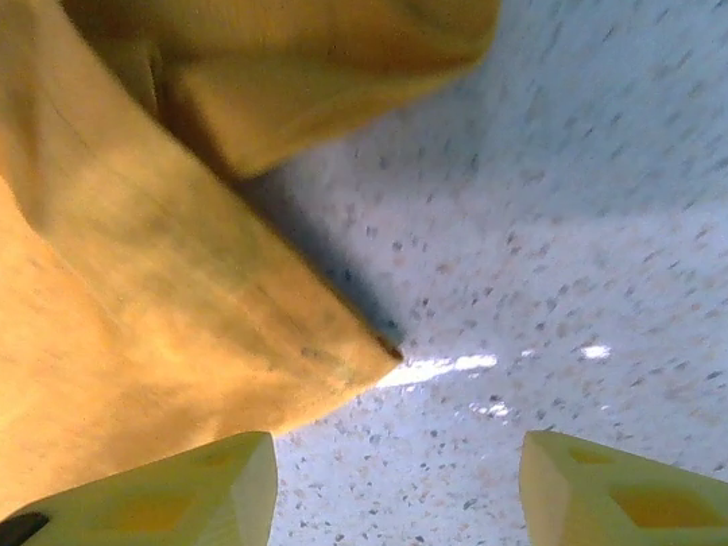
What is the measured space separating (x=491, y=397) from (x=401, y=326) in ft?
0.110

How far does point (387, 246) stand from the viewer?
0.139 meters

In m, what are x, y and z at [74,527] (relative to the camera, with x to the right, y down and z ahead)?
(-0.034, 0.030, 0.063)

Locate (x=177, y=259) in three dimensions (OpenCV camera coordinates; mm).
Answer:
(-44, -3, 126)

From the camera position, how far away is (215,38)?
11.9cm

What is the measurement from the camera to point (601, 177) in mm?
127

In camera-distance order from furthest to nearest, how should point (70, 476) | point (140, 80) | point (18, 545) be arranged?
1. point (70, 476)
2. point (140, 80)
3. point (18, 545)

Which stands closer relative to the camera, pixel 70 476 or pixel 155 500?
pixel 155 500

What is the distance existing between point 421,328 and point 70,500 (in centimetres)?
9.4

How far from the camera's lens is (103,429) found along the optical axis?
16.4 centimetres

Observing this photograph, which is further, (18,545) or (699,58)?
(699,58)

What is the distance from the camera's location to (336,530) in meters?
0.171

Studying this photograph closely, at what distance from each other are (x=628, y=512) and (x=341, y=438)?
0.101 m

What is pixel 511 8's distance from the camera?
0.384 ft

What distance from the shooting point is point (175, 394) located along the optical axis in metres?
0.156

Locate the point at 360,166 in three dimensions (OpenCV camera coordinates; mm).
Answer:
(-1, -27, 133)

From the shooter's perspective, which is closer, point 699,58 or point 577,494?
point 577,494

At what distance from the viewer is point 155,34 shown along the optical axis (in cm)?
12.0

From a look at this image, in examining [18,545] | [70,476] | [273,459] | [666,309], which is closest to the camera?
[18,545]

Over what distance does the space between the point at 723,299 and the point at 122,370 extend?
16.6 centimetres

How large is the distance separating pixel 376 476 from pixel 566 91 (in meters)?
0.122

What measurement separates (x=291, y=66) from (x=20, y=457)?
0.490 ft

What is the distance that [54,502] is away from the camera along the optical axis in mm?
69
